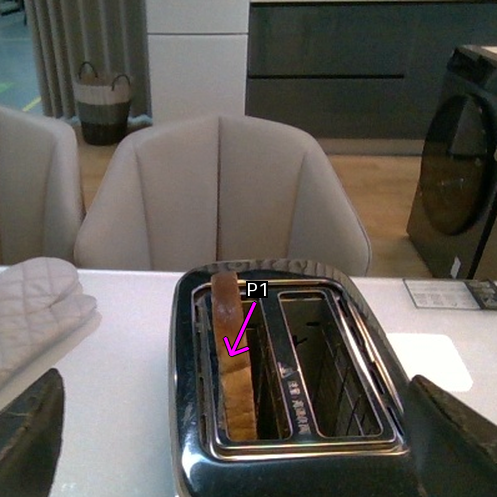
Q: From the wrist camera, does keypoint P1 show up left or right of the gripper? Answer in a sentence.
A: To bring the tool in line with keypoint P1, nudge it right.
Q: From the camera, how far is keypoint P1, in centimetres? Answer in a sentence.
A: From where the picture was taken, keypoint P1 is about 31.4 cm away.
